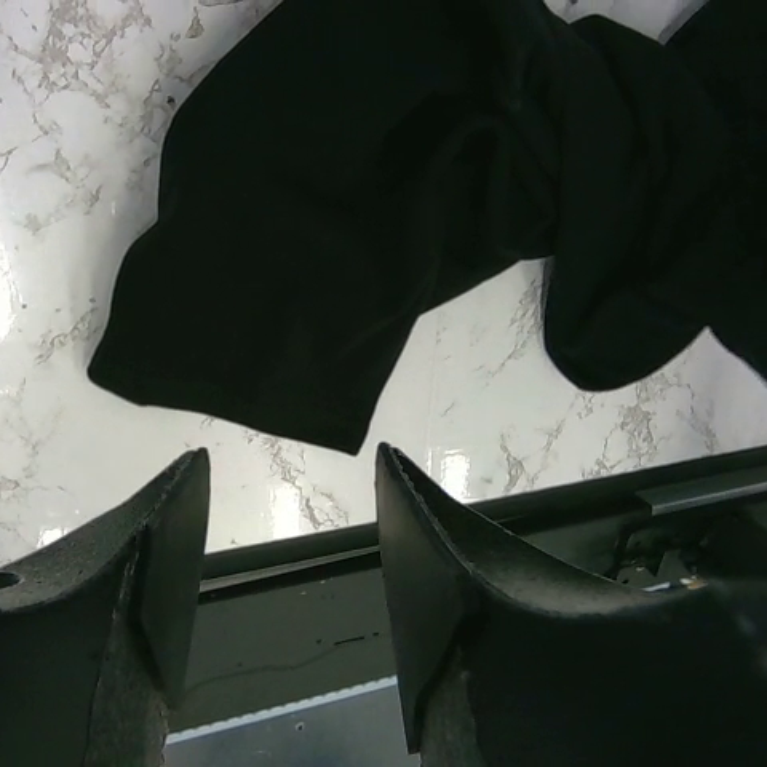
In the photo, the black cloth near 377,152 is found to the right of the gripper.
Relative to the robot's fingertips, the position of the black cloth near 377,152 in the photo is higher.
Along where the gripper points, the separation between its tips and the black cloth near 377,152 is 6.5 in.
